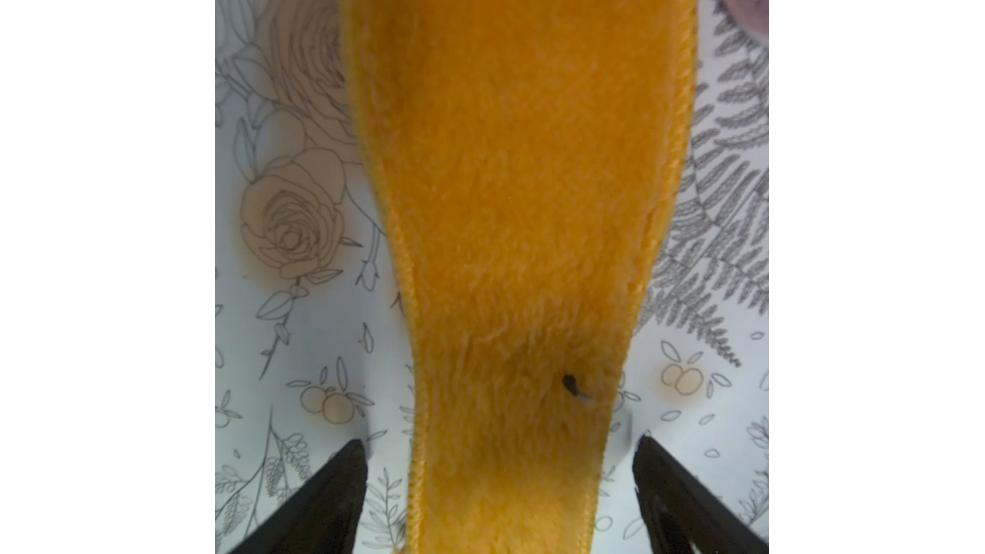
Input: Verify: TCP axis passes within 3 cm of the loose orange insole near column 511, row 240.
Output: no
